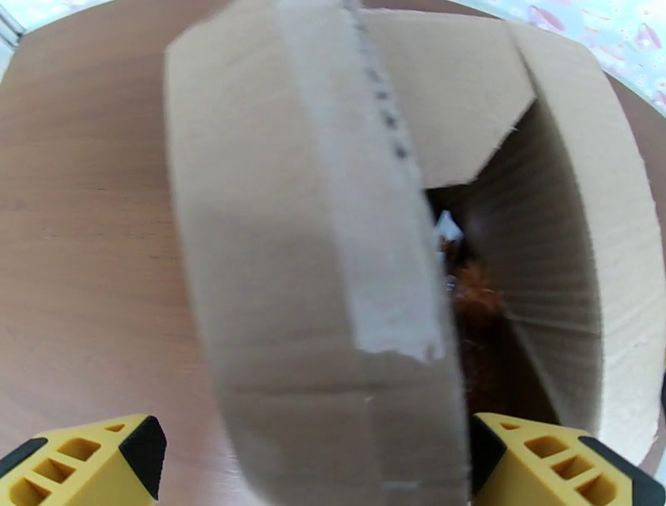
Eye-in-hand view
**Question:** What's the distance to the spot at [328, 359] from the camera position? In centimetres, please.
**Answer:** 7.7 centimetres

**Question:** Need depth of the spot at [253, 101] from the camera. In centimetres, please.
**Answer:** 8.1 centimetres

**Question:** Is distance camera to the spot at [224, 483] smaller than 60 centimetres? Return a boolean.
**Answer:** true

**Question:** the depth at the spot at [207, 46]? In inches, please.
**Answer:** 3.4 inches

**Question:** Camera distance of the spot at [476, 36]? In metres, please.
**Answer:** 0.094 metres

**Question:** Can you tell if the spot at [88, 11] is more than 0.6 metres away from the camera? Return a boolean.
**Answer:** false

